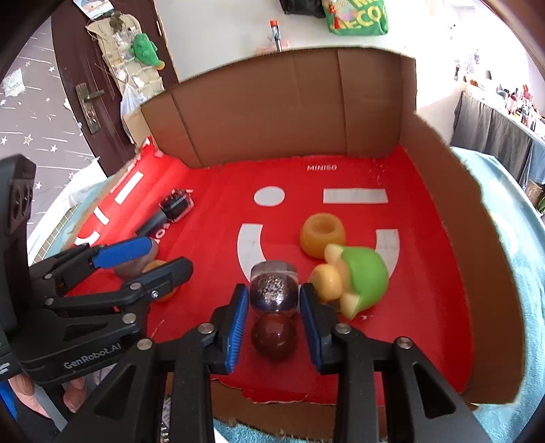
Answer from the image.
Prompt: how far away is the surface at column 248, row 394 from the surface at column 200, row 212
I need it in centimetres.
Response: That's roughly 18.5 cm.

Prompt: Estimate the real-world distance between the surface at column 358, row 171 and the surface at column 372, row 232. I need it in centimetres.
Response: It comes to 9.0 cm.

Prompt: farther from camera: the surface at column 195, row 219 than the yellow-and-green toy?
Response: yes

